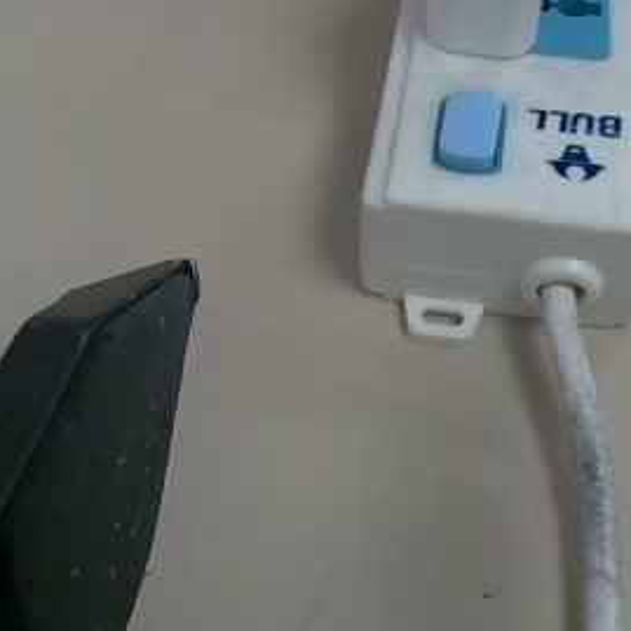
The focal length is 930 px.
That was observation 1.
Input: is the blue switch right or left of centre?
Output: Right
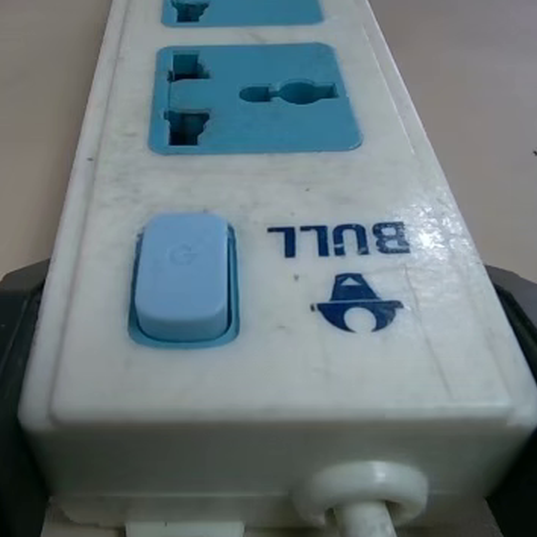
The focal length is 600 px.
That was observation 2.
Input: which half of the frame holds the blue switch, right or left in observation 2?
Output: Left
